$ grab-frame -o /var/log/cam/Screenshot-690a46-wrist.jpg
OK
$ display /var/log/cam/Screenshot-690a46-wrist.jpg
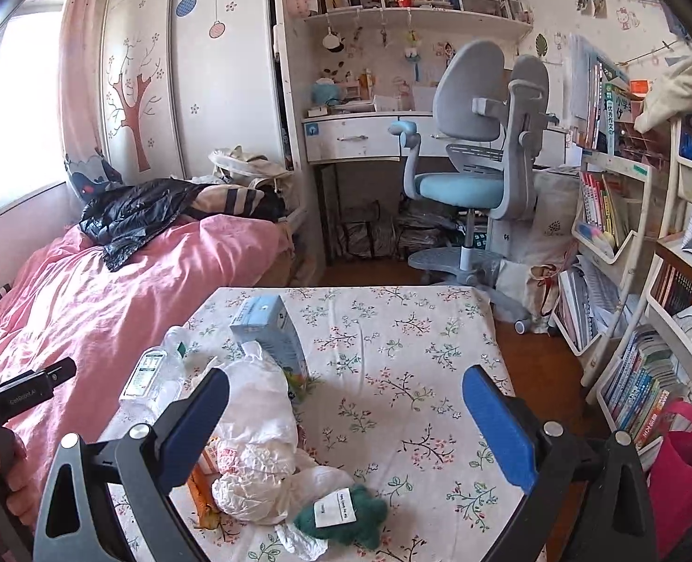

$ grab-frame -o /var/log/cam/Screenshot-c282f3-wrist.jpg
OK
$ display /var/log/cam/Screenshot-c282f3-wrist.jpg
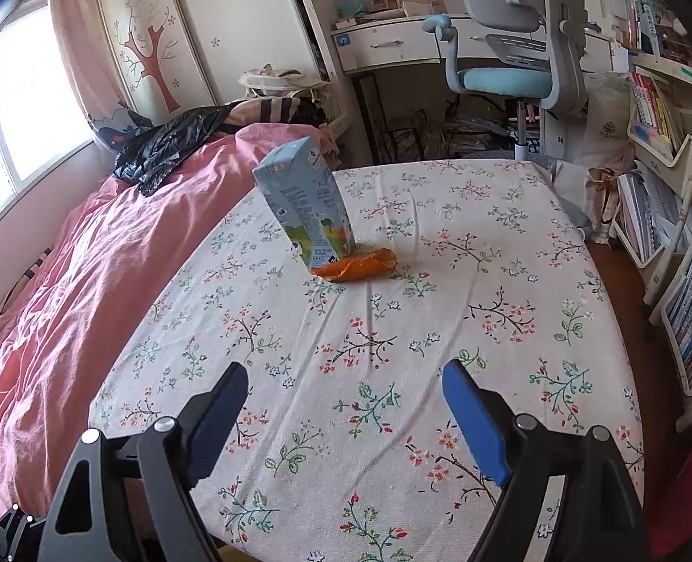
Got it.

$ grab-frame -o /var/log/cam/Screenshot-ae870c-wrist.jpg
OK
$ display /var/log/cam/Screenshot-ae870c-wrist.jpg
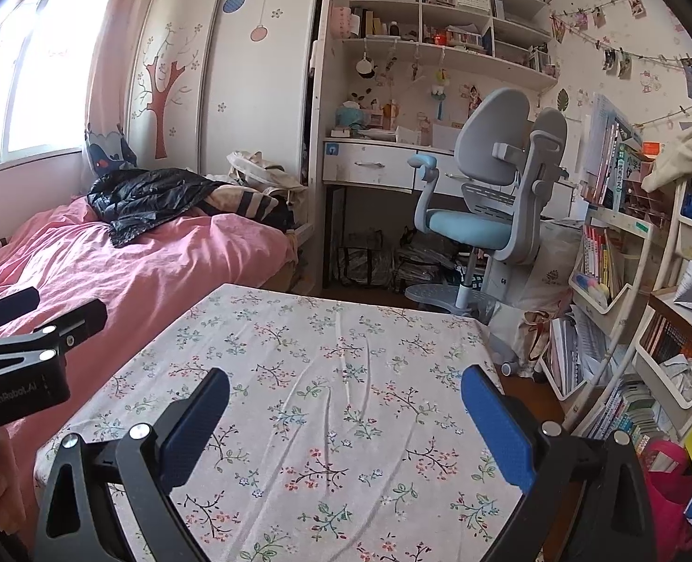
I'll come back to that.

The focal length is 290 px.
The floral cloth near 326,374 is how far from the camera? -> 35.1 cm
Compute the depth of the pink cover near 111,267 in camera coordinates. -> 45.9 cm
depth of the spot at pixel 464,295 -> 101.7 cm
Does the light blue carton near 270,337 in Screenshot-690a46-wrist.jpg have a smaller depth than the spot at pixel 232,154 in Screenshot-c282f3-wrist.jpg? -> yes
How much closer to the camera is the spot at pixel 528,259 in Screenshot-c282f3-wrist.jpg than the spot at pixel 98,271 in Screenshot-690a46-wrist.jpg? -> 34.5 cm
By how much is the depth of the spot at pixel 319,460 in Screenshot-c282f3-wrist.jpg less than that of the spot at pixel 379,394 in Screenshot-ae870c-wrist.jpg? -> 17.4 cm
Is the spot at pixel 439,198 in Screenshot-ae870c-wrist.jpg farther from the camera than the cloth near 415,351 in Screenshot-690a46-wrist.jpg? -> yes
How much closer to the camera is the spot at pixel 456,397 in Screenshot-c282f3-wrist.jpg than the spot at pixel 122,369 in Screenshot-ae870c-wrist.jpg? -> 19.1 cm
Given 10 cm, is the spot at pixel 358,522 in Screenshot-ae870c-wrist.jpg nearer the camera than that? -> no
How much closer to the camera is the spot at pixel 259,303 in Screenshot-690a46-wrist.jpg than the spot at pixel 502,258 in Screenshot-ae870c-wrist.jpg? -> 44.8 cm
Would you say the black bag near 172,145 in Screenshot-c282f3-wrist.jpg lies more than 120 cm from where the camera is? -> no
